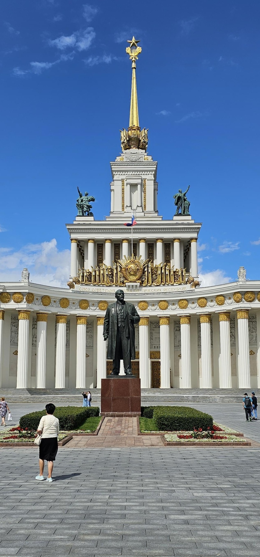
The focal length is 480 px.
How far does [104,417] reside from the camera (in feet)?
65.9

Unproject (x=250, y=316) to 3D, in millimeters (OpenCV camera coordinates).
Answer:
(11661, 3685, 45840)

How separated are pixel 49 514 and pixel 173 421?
412 inches

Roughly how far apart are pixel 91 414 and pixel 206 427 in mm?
6751

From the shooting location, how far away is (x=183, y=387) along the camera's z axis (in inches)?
1834

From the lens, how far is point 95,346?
163 feet

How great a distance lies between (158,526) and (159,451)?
23.2 ft

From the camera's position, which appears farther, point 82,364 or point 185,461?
point 82,364

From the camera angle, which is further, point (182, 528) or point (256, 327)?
point (256, 327)

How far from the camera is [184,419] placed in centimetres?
1632

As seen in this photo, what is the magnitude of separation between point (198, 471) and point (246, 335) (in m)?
35.0

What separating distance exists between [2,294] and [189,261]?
84.8ft

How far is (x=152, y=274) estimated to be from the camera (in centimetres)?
5447

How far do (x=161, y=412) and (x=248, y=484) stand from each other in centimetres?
964

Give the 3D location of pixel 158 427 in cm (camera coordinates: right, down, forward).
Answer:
(103, 529, 1669)

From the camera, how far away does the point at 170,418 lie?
16477 mm

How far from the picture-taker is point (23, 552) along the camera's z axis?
16.6ft

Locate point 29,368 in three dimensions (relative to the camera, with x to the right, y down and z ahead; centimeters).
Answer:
(-952, 854, 4482)

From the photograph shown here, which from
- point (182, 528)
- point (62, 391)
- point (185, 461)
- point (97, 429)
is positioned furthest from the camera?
point (62, 391)

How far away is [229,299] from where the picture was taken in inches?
1762

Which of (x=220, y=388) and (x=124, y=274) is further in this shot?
(x=124, y=274)

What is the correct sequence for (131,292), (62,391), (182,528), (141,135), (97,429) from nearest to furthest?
1. (182,528)
2. (97,429)
3. (62,391)
4. (131,292)
5. (141,135)

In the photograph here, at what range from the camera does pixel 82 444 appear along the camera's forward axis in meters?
14.2
